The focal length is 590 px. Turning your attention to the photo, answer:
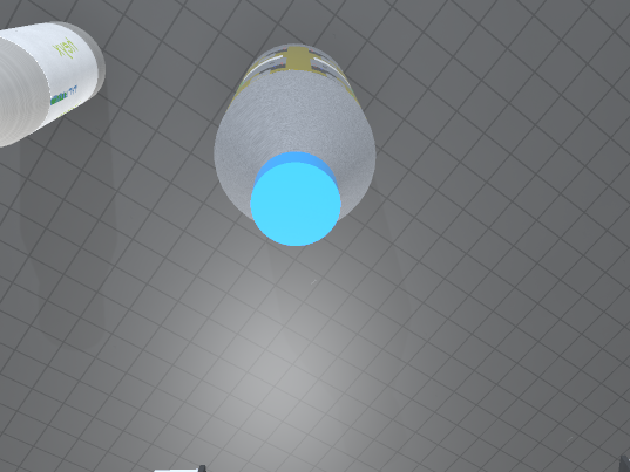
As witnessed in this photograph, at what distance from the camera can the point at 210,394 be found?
45.4cm

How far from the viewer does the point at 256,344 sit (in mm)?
438

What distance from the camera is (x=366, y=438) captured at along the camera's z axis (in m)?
0.477

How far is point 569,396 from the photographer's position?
468 mm

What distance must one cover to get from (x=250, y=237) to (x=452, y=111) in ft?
0.515

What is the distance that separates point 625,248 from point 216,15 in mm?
323

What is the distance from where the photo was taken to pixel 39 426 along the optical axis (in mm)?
460

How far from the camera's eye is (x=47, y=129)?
0.370 meters

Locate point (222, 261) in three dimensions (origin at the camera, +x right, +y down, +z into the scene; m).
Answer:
(-0.063, 0.018, 0.410)

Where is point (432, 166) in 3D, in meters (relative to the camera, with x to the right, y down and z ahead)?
(0.078, -0.046, 0.386)

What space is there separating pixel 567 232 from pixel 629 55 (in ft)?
0.406

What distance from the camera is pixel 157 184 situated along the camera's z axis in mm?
386

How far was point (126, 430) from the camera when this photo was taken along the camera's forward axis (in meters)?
0.465
